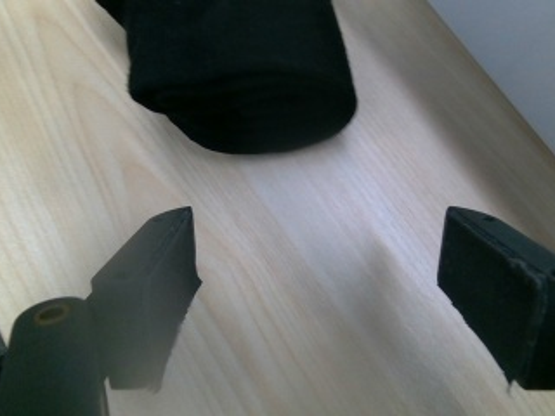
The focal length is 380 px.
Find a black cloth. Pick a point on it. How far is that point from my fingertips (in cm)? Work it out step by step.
Where the fingertips would meet: pixel (313, 229), depth: about 11.2 cm
Black cloth: pixel (240, 63), depth: about 10.9 cm
Ahead = object depth - fingertip depth = 10.9 - 11.2 = -0.3 cm
Right of the fingertips: about -2.1 cm
Down from the fingertips: about -4.8 cm
Straight-line distance = sqrt(ahead^2 + right^2 + down^2) = sqrt((-0.3)^2 + (-2.1)^2 + (-4.8)^2) = 5.2 cm
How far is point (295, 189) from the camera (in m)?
0.15
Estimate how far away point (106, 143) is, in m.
0.15
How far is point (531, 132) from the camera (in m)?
0.15
